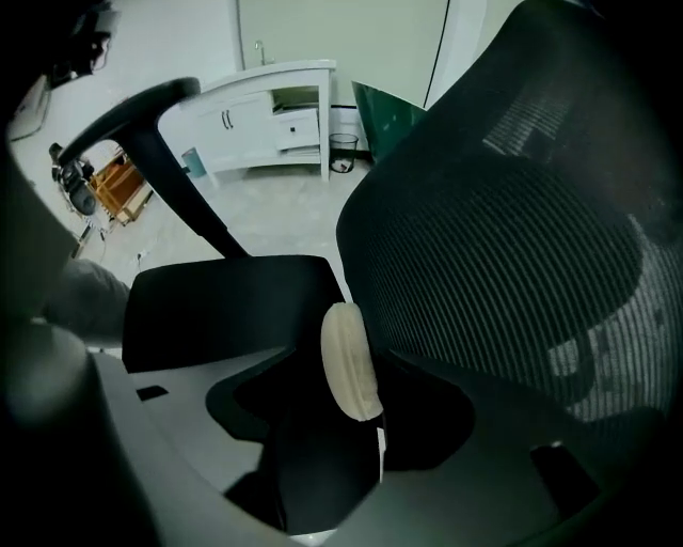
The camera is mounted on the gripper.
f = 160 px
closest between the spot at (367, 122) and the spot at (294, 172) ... the spot at (367, 122)
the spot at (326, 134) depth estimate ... 81.2 centimeters
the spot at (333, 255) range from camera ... 85.8 centimeters
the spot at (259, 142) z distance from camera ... 81.7 centimeters
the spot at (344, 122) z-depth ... 106.9 centimeters
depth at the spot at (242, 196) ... 103.6 centimeters
